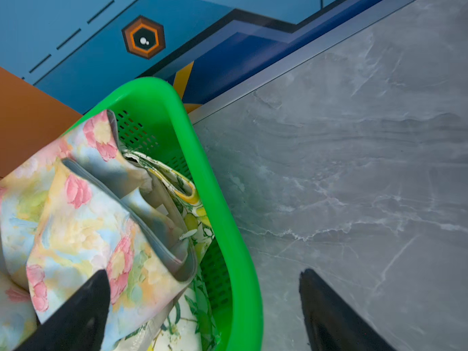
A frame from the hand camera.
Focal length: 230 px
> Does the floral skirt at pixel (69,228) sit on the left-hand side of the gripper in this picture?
yep
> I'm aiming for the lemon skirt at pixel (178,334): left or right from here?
left
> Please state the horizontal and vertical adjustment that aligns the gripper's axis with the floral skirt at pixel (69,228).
4.5 in to the left and 2.3 in down
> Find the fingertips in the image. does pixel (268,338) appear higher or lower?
lower
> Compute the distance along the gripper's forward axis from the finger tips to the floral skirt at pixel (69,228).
3.4 in
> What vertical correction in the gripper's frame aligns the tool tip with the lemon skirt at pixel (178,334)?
3.5 in down
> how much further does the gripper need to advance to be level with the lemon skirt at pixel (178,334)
1.0 in
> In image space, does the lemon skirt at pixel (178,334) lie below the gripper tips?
yep
